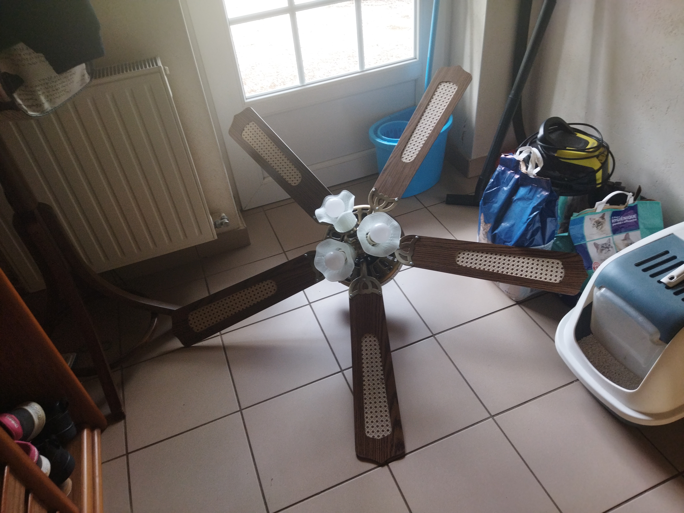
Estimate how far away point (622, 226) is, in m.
1.64
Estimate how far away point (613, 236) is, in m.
1.64
